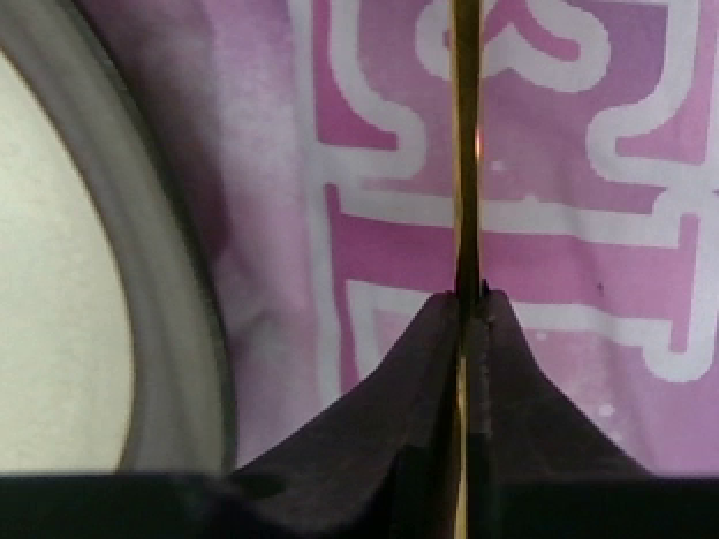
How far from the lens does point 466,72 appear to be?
0.140 m

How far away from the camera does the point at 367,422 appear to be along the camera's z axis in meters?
0.091

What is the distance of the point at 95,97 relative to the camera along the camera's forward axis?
144 mm

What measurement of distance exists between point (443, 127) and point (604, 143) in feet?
0.091

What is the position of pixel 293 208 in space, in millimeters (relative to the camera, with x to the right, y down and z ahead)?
(-12, -11, 171)

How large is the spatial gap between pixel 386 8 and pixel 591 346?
0.070m

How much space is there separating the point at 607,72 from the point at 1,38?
9.7cm

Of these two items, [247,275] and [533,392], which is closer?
[533,392]

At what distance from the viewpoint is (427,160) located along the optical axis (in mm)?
158

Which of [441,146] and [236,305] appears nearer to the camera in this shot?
[441,146]

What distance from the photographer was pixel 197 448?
0.173 meters

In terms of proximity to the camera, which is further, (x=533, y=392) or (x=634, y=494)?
(x=533, y=392)

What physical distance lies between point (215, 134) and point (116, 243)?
2.5 cm

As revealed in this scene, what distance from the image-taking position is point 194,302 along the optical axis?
15.5 cm

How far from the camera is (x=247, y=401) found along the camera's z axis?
7.74 inches

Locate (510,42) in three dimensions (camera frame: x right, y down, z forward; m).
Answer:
(0.025, -0.037, 0.145)

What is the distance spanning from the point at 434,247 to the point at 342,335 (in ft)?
0.092

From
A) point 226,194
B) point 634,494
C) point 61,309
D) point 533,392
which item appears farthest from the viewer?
point 61,309

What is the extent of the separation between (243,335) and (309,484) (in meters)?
0.115

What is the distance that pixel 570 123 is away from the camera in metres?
0.147

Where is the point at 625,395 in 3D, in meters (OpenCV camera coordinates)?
(0.049, 0.023, 0.166)

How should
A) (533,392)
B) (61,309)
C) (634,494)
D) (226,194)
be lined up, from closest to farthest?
(634,494)
(533,392)
(226,194)
(61,309)

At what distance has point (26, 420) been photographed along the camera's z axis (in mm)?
215
